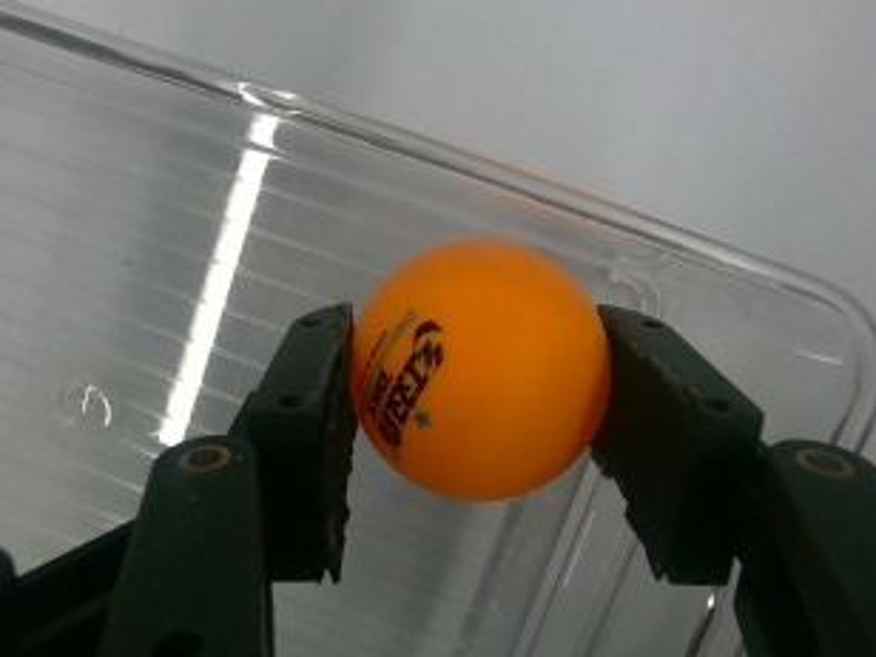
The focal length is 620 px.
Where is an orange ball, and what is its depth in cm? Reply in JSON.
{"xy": [482, 351], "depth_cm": 7.4}
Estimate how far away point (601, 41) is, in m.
0.144
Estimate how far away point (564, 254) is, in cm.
15.1
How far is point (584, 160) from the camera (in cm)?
14.8
